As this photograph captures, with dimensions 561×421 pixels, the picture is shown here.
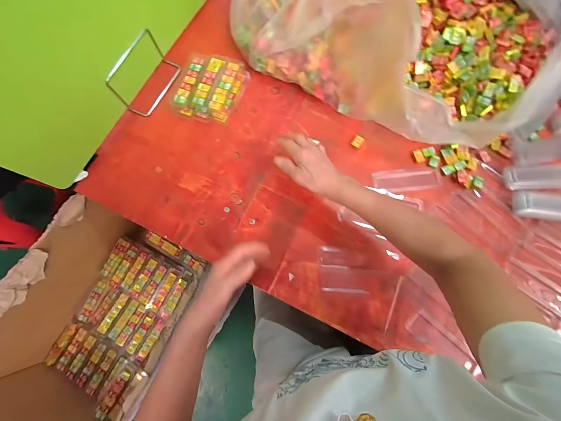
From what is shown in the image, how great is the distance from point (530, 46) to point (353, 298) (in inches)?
24.57

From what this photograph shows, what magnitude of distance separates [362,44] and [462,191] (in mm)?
337

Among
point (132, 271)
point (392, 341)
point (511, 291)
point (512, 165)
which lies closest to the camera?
point (511, 291)

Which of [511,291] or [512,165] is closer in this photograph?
[511,291]

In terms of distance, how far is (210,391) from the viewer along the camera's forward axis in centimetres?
104.0

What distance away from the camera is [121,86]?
0.528m

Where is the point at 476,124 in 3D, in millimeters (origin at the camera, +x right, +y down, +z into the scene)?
(355, -155, 458)

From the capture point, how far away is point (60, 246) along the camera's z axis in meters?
0.838

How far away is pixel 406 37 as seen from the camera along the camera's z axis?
367mm

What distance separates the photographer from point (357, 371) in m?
0.278

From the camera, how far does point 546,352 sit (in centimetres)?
21.3

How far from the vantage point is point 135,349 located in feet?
2.435

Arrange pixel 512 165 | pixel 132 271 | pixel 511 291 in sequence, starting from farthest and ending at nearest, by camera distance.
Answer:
pixel 132 271
pixel 512 165
pixel 511 291

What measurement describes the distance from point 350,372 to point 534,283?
43.7 centimetres

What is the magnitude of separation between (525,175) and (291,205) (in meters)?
0.535

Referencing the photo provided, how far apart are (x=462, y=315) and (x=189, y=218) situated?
0.469 m

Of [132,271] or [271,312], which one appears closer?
[271,312]

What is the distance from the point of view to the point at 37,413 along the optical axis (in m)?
0.636

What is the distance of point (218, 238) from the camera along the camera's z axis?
0.501 metres

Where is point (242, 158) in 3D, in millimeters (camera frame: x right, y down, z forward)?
(-80, -110, 538)

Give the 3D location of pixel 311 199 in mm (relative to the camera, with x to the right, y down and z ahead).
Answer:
(63, -23, 514)

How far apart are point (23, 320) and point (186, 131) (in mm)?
766

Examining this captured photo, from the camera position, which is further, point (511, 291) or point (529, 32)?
point (529, 32)
